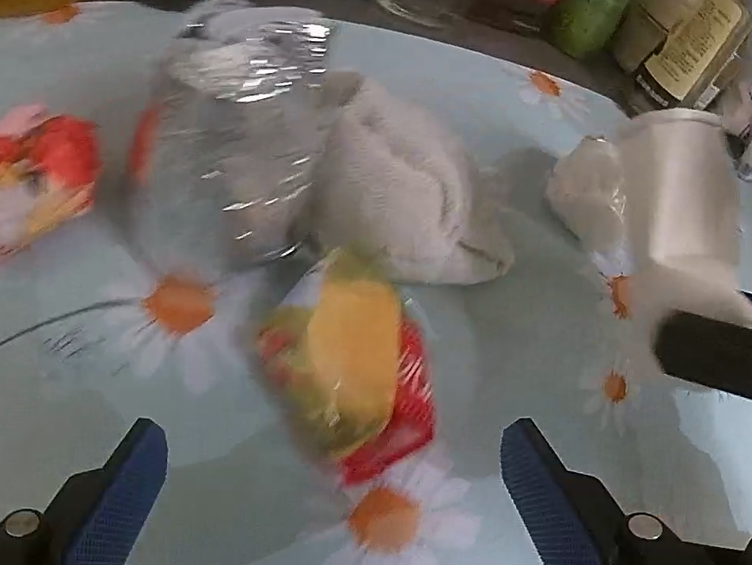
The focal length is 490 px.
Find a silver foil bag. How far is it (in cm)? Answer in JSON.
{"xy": [241, 149], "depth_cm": 11.7}
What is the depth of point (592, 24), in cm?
28.0
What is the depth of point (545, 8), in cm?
27.9
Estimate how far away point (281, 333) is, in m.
0.149
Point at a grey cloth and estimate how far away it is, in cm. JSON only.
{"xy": [404, 195], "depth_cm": 14.7}
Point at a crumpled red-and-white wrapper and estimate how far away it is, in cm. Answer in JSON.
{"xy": [25, 180], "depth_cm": 12.7}
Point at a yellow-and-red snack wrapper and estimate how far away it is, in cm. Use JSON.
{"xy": [351, 377], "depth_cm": 14.3}
